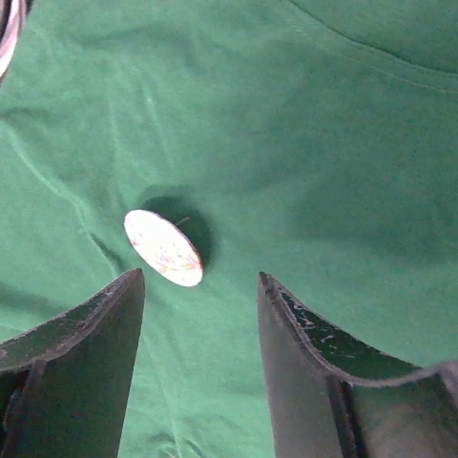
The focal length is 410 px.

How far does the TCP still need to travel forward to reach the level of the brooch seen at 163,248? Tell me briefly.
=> The brooch seen at 163,248: 1.1 in.
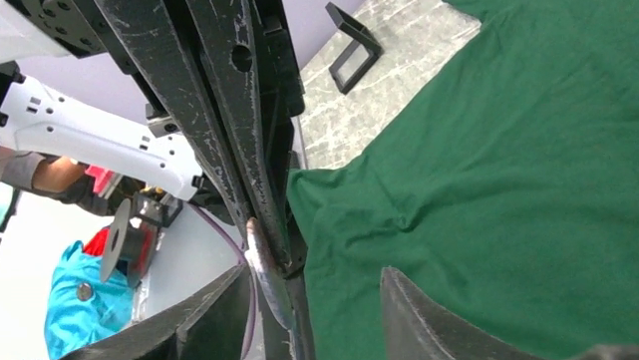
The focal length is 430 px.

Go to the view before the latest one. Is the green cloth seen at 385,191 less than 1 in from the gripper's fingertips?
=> no
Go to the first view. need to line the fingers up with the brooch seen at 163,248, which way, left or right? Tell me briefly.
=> Left.
